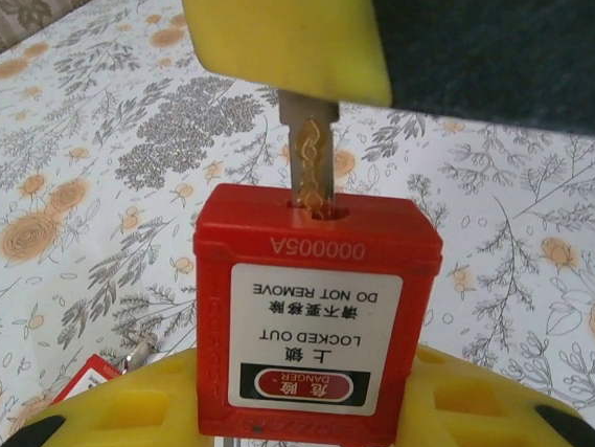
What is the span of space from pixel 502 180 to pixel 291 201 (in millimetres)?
282

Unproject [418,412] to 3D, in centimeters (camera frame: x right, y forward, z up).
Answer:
(1.9, 6.3, -2.9)

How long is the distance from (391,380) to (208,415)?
33 mm

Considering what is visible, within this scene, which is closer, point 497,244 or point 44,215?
point 497,244

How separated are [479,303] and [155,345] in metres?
0.20

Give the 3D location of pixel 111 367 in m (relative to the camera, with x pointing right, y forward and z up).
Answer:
(-0.101, 0.218, -0.078)

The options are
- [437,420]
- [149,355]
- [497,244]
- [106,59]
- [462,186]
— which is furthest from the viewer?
[106,59]

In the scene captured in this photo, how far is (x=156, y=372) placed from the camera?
0.08m

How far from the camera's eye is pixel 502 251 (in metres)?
0.27

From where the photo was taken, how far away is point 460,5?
0.105 feet

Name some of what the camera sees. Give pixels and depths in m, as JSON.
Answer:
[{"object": "red padlock", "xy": [318, 310], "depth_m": 0.066}, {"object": "silver key", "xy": [307, 158], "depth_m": 0.066}]

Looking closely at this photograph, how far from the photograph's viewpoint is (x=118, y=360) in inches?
9.53

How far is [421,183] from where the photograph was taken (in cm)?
30.8

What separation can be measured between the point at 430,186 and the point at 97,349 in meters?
0.25

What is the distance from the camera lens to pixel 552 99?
1.28 inches

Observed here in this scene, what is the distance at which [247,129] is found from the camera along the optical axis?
360 mm

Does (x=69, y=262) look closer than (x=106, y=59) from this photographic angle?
Yes

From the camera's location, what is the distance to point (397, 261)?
0.06m
